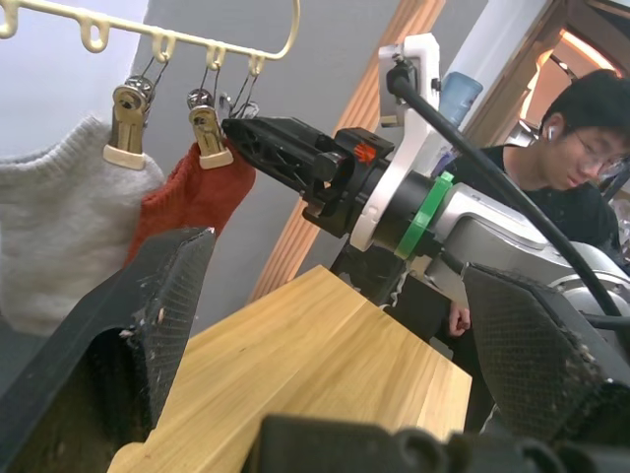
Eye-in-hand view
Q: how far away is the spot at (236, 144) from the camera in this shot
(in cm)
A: 22.3 centimetres
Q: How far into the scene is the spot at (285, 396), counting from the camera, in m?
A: 0.352 metres
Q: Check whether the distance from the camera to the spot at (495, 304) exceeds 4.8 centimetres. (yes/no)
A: yes
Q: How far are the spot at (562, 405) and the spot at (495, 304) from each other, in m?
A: 0.027 metres
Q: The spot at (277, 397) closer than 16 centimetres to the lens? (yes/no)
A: no
